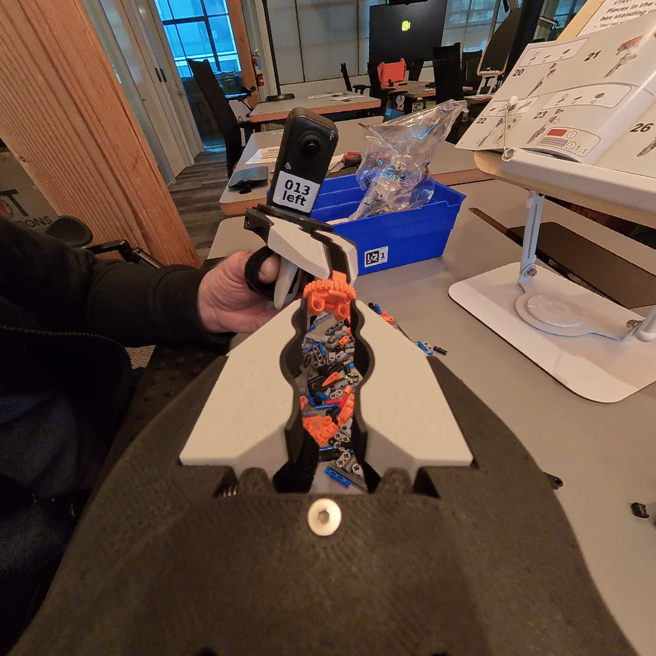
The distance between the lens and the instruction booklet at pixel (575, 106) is 10.0 inches.
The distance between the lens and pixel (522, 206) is 23.9 inches.
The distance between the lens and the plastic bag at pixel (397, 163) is 13.5 inches.
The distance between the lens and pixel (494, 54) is 93.3 inches.
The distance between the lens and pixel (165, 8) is 182.7 inches.
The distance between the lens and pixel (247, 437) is 2.6 inches.
